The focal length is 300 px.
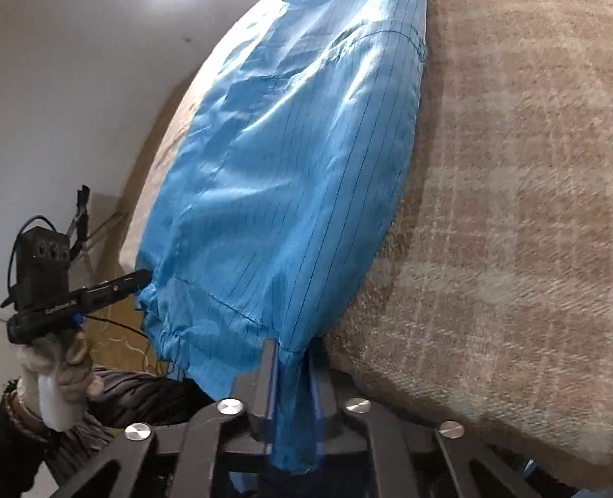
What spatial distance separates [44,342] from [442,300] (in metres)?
0.366

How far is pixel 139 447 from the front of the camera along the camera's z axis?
0.179ft

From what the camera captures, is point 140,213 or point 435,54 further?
point 140,213

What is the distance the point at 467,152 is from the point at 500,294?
6.1 cm

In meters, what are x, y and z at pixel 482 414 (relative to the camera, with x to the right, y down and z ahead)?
(0.059, 0.053, 0.076)

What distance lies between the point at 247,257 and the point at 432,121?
0.410 ft

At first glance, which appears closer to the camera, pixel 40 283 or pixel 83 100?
pixel 40 283

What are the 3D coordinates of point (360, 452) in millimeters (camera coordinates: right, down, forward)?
(14, 50, 62)

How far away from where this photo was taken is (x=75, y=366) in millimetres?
251

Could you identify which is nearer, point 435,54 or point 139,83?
point 435,54

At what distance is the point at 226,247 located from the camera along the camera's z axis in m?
0.187

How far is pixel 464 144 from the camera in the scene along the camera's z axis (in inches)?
4.44

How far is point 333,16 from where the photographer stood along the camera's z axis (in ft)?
0.675

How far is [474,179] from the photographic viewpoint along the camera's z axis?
0.105 m

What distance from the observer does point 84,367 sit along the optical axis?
262 millimetres

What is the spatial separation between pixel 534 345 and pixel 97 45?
2.947 meters

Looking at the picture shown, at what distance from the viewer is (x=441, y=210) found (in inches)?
4.41
